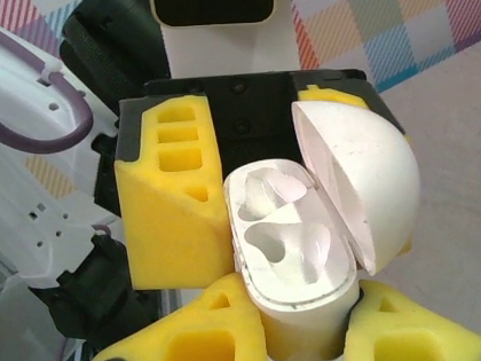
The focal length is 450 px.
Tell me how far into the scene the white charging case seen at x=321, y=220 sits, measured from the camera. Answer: It's about 8.6 cm away.
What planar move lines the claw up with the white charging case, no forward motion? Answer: The offset is 0.3 cm to the right and 2.1 cm up.
